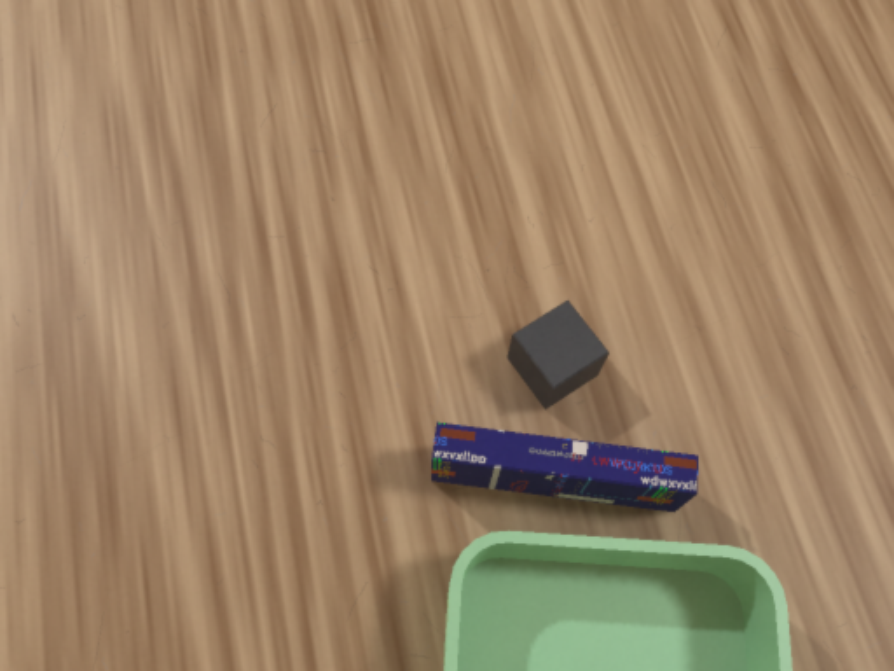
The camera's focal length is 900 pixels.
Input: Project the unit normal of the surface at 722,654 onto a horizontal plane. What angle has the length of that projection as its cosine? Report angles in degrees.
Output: 90
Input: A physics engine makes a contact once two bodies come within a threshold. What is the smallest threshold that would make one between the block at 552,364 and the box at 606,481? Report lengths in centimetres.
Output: 2
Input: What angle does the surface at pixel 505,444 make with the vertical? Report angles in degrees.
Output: 90
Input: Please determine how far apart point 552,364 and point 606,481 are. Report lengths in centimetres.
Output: 5
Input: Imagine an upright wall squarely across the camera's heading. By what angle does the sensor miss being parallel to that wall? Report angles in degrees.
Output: 67
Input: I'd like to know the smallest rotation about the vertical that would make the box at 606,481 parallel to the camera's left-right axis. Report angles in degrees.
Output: 7
